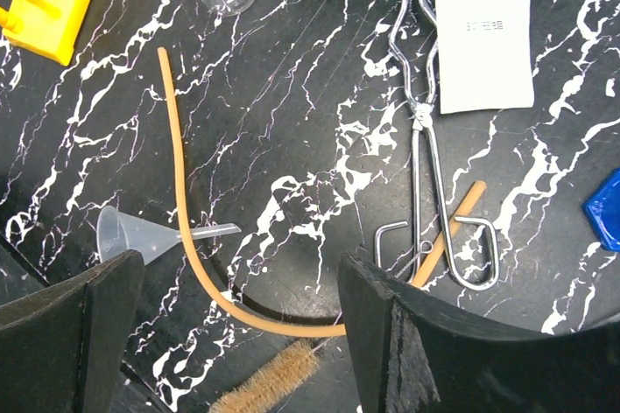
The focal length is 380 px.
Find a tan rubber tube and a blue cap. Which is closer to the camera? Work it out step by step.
Tan rubber tube: at (183, 219), depth: about 29.4 cm
Blue cap: at (610, 210), depth: about 22.8 cm
Depths: 22.8 < 29.4
Closer to the camera: blue cap
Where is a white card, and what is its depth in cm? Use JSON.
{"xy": [485, 52], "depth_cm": 24.6}
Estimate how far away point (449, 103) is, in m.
0.249
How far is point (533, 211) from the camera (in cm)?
24.4
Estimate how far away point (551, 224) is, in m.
0.241
